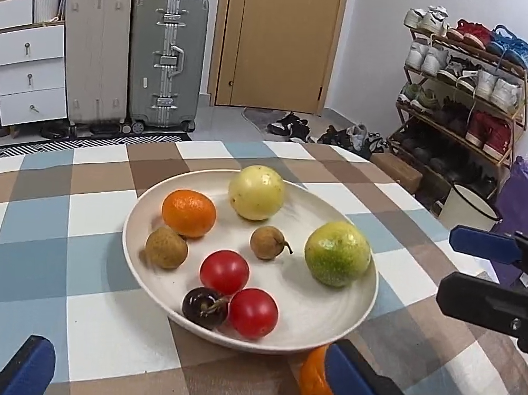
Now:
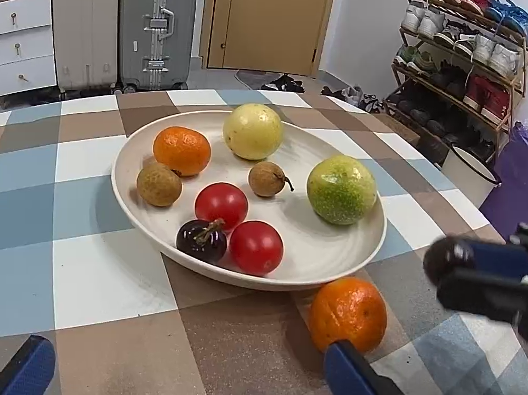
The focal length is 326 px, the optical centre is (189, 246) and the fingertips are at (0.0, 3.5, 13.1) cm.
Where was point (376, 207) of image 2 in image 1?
[369, 270]
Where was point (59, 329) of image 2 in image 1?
[72, 381]
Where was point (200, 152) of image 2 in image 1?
[206, 217]
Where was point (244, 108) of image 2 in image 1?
[249, 171]
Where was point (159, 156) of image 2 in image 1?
[167, 220]
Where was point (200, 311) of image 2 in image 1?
[201, 370]
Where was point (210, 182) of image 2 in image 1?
[214, 248]
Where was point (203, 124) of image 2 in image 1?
[210, 183]
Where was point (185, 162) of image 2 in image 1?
[191, 226]
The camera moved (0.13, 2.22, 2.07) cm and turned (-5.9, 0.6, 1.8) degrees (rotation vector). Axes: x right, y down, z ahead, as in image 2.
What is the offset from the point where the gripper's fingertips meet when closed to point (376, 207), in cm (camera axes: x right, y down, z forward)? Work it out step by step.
Same point in image 1: (369, 270)
Lens distortion: too large to triangulate
Depth: about 25.0 cm
Right of the camera: about 16.4 cm
Down from the camera: about -3.4 cm
Offset = (right, down, depth) - fingertips = (16.4, -3.4, 25.0) - (0.0, 3.5, 13.1) = (16.4, -6.9, 11.9) cm
If I closed now, would that point be between the fingertips? no
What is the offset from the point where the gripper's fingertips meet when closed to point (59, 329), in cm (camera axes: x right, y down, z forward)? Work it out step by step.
Same point in image 1: (72, 381)
Lens distortion: too large to triangulate
Depth: about 18.0 cm
Right of the camera: about -7.8 cm
Down from the camera: about 5.0 cm
Offset = (right, down, depth) - fingertips = (-7.8, 5.0, 18.0) - (0.0, 3.5, 13.1) = (-7.8, 1.5, 4.9) cm
If I closed now, would that point be between the fingertips? no
